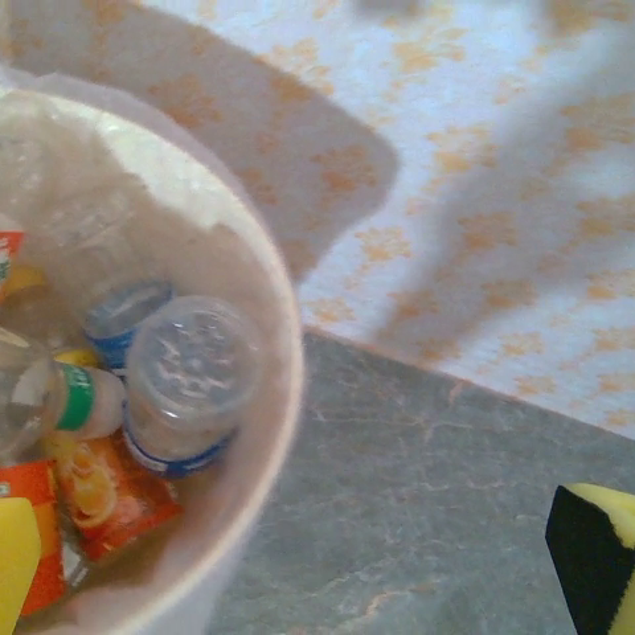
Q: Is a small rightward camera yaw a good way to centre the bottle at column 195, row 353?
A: no
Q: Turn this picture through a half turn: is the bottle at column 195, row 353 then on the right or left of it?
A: right
